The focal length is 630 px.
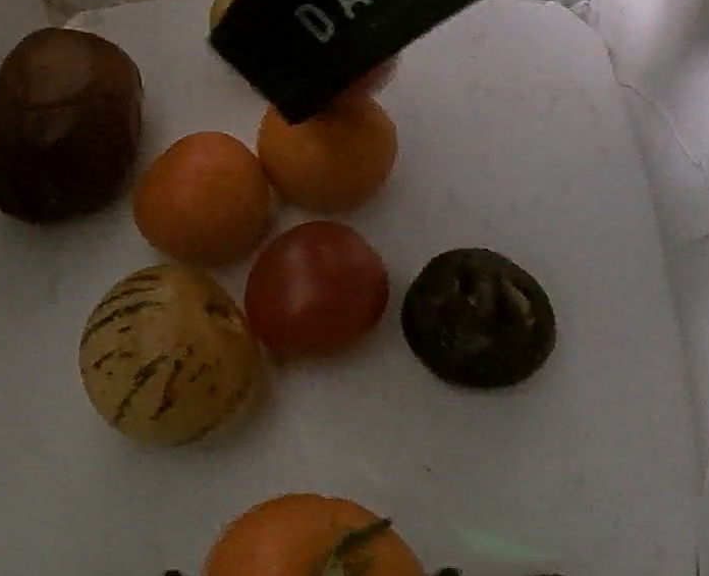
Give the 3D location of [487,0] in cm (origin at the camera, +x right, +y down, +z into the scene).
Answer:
(5.6, -12.4, 24.3)

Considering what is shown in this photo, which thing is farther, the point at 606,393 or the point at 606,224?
the point at 606,224

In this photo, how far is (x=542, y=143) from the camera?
208 mm

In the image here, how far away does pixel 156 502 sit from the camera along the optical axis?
0.506 ft

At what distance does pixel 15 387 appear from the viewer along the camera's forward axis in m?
0.168

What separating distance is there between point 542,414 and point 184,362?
97 mm

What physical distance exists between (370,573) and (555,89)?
0.624 feet

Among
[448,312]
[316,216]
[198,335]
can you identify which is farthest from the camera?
[316,216]

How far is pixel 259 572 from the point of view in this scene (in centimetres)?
9.1

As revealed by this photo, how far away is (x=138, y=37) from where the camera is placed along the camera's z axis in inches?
9.17

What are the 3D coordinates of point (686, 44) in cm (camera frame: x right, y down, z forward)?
(10.9, -8.7, 17.8)

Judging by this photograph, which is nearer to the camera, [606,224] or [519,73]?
[606,224]

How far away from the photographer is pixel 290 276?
152 mm

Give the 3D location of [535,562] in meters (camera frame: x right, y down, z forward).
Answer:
(0.049, 0.070, 0.149)

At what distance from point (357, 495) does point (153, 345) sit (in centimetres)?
6.6

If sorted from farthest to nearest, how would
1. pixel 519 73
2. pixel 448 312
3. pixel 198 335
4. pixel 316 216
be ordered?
1. pixel 519 73
2. pixel 316 216
3. pixel 448 312
4. pixel 198 335

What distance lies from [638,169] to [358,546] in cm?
17.1

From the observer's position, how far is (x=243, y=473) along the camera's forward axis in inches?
6.24

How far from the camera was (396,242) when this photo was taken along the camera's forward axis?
0.189 meters

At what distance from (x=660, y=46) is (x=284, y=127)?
0.445ft

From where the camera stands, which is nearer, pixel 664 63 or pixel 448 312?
pixel 448 312

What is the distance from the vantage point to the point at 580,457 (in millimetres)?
161
